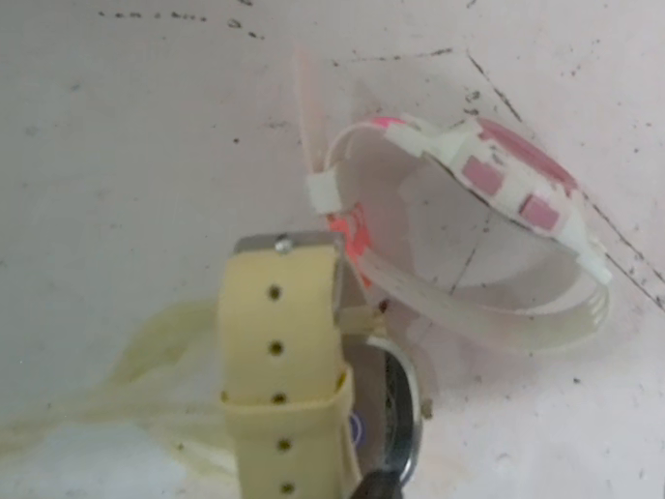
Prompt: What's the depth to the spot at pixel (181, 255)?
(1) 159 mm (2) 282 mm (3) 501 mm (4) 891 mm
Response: 1

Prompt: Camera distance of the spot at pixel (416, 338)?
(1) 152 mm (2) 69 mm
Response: 1

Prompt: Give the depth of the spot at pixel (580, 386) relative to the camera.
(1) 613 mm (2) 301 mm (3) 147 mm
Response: 3

